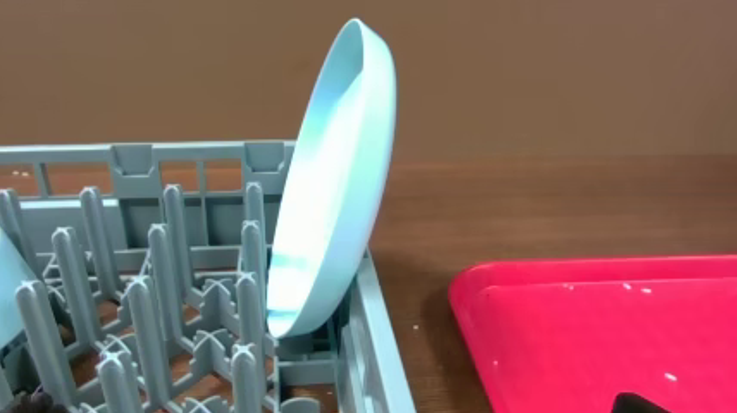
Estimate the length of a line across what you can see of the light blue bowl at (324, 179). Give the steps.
True size ≈ 14.6 cm
Edges: (298, 332), (373, 32)
Size in the image = √((373 - 298)² + (332 - 32)²) = 309 px
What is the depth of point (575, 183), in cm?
59.5
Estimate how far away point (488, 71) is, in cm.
59.5
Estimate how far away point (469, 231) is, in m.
0.504
